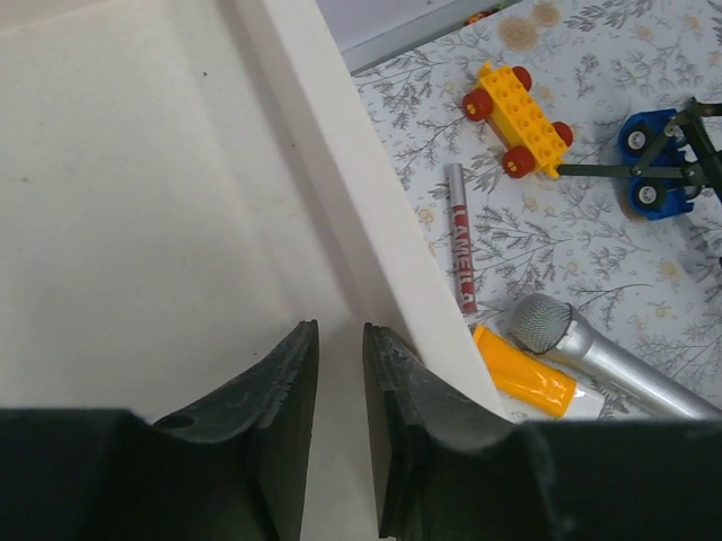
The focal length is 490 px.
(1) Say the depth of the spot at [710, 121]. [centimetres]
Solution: 49.1 cm
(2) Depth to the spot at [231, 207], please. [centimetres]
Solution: 16.1 cm
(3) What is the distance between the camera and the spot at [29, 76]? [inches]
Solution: 6.2 in
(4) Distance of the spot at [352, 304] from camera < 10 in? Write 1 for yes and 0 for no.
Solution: 1
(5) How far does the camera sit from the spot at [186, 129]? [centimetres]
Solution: 16.4 cm
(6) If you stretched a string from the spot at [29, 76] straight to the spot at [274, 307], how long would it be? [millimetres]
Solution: 114 mm
